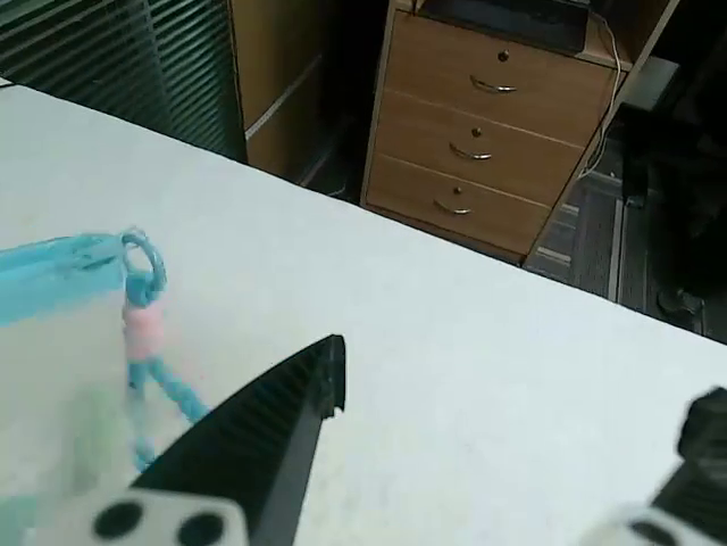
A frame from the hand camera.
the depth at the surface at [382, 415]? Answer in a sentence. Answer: It's 40.2cm away.
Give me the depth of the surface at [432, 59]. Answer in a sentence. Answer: I'd estimate 116.5cm.
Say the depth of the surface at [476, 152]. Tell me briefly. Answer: 131.9cm from the camera.
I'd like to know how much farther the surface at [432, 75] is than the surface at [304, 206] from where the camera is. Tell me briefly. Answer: by 65.8cm
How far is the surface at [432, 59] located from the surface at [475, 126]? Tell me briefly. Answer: Approximately 20.0cm.
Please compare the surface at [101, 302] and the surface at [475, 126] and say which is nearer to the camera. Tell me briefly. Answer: The surface at [101, 302].
